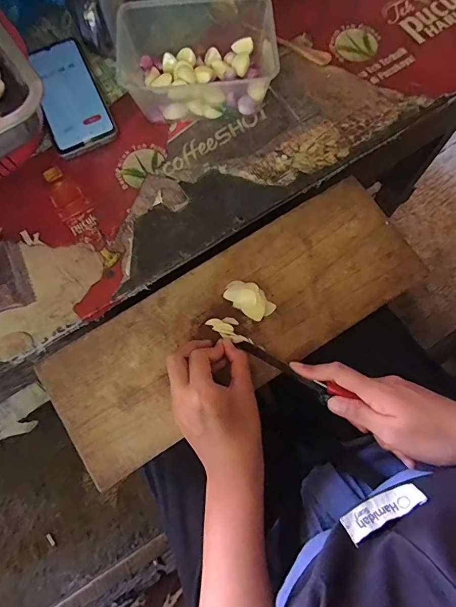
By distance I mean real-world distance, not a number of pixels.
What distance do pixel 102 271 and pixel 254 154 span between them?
0.224 m

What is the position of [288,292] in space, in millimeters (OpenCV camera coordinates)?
(68, -12, 441)

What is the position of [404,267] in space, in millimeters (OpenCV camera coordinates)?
(199, -41, 445)

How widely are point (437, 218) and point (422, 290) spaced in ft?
0.731

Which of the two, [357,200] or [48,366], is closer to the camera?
[48,366]

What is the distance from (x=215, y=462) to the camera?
36.2 cm

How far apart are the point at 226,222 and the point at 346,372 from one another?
0.691ft

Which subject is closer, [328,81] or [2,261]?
[2,261]

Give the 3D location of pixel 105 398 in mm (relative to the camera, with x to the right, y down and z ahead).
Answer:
(-128, 99, 412)

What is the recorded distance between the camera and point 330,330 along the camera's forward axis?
1.386 ft

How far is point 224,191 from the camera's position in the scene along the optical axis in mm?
459

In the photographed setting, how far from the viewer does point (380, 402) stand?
0.346 meters

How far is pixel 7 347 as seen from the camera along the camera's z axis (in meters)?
0.414

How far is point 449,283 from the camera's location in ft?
3.570

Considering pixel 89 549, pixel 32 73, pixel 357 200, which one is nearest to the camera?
pixel 32 73

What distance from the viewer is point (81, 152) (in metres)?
0.476

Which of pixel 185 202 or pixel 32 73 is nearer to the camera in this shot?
pixel 32 73

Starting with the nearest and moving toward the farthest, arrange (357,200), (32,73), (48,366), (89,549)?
1. (32,73)
2. (48,366)
3. (357,200)
4. (89,549)

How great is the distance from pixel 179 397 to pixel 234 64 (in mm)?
399

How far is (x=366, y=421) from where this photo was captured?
1.162 ft

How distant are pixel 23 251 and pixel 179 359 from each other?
22.6 cm

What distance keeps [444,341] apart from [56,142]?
0.916m

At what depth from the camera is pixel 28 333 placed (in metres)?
0.419
